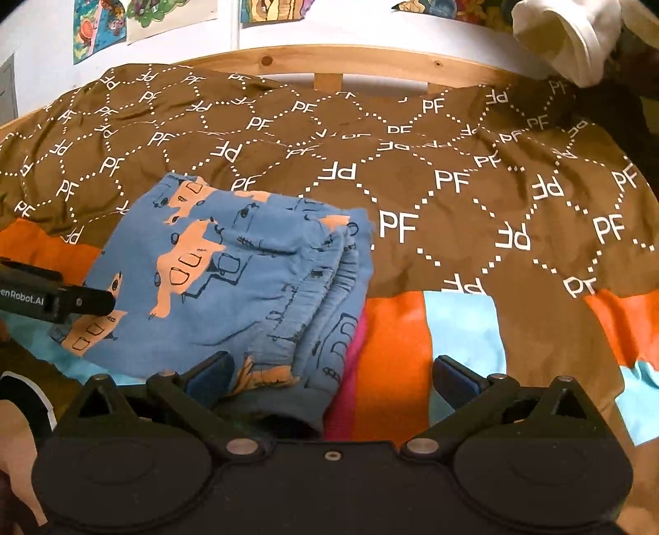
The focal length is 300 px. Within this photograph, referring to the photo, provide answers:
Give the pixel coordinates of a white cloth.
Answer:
[572, 37]

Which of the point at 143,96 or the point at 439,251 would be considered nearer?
the point at 439,251

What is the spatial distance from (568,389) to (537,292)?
14.7 cm

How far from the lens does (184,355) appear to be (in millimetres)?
157

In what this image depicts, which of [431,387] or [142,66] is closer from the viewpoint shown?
[431,387]

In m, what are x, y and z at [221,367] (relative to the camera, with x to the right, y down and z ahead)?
(-0.046, 0.034, 0.117)

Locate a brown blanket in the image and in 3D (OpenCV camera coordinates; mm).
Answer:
(453, 173), at (108, -99, 250)

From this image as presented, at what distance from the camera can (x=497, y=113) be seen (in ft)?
1.06

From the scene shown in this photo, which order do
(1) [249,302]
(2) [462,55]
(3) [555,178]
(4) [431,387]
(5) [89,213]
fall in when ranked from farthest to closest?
(2) [462,55], (5) [89,213], (3) [555,178], (1) [249,302], (4) [431,387]

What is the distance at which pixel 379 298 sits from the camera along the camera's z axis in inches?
8.15

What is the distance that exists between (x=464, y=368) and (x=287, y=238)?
0.14 metres

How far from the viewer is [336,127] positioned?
39.9cm

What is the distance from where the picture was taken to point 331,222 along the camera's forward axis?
208 mm

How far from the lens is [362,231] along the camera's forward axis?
0.702ft

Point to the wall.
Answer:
(41, 61)

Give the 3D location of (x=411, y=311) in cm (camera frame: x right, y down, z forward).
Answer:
(4.9, 1.8, 18.8)

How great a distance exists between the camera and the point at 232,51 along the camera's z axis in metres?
0.42

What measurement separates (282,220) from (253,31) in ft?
1.68

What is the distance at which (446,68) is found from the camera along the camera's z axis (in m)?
0.38

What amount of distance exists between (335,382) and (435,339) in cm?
6.6
